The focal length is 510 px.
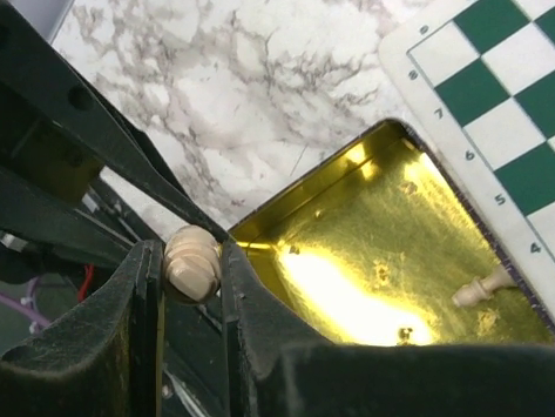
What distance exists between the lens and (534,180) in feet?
1.143

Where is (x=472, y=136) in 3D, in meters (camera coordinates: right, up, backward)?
(0.133, 0.050, -0.370)

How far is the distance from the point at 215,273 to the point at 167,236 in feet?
1.194

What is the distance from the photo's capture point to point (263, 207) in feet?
1.245

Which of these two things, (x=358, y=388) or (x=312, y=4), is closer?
(x=358, y=388)

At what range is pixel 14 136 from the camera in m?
0.180

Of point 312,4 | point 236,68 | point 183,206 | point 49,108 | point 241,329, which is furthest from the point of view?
point 236,68

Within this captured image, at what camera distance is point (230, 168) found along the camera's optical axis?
1.515 ft

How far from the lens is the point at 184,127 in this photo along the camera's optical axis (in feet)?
1.616

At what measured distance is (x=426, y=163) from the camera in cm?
37.8

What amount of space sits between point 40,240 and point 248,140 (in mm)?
299

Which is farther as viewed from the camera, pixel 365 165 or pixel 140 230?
pixel 140 230

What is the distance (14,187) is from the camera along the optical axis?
165 millimetres

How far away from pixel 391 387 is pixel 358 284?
0.363 metres

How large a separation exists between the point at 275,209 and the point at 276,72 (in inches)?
5.35

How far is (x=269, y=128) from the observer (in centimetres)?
44.8

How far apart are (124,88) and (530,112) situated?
1.268ft

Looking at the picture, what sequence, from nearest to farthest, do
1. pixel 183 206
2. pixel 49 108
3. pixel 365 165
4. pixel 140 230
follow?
pixel 49 108
pixel 183 206
pixel 365 165
pixel 140 230

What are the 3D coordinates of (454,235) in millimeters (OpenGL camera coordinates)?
(118, -18, -364)

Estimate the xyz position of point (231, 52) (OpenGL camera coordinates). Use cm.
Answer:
(-4.4, 14.8, -47.7)

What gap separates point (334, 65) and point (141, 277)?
35.2 cm

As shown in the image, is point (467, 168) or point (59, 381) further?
point (467, 168)

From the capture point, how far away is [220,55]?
483mm
